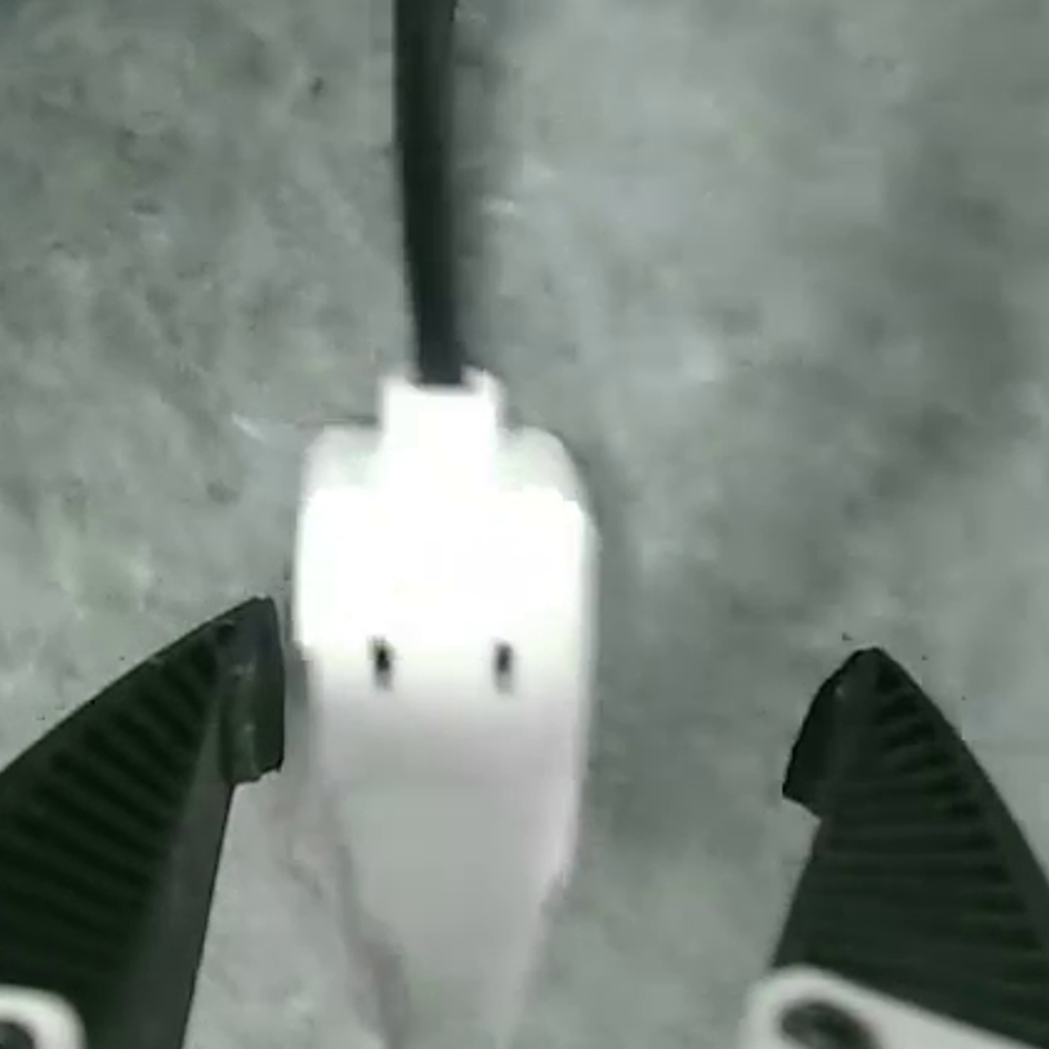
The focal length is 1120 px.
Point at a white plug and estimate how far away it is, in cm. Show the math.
Location: (444, 574)
Endpoints: (306, 709), (588, 716)
Apparent span = √((588 - 306)² + (716 - 709)²) = 282 px
Actual span ≈ 2.8 cm
Depth = focal length · actual span / apparent span = 1120 · 2.8 / 282 = 11.1 cm
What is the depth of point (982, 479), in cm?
12.2
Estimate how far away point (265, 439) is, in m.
0.12
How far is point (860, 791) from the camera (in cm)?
9.6
